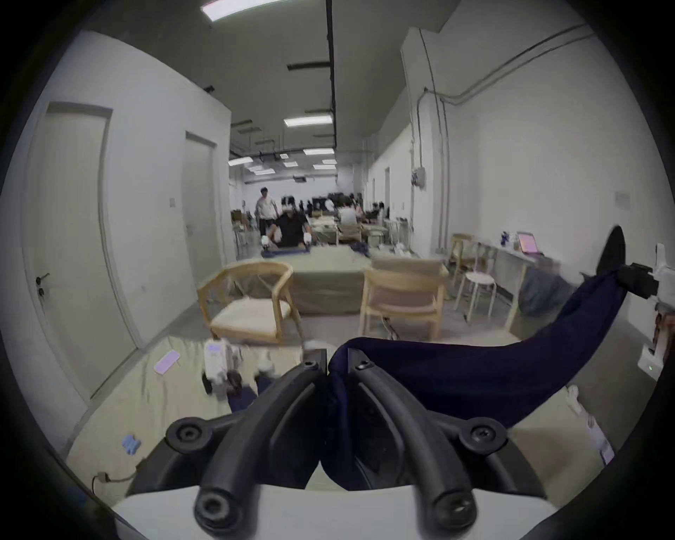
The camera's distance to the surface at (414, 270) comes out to 3 ft.
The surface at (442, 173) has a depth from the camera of 9 ft.
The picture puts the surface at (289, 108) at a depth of 19 ft.
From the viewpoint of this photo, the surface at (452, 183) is 9 ft away.
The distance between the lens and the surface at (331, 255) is 8 ft.
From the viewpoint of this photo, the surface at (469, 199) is 9 ft away.
